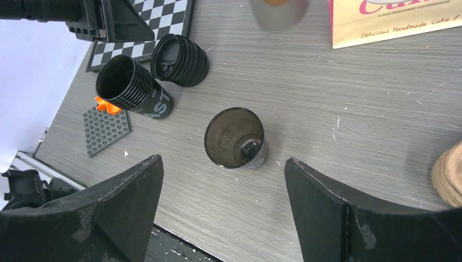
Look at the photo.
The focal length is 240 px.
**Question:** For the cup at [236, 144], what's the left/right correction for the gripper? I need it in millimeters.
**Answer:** 18 mm to the right

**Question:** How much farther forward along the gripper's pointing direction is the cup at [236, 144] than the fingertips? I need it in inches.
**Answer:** 6.3 in

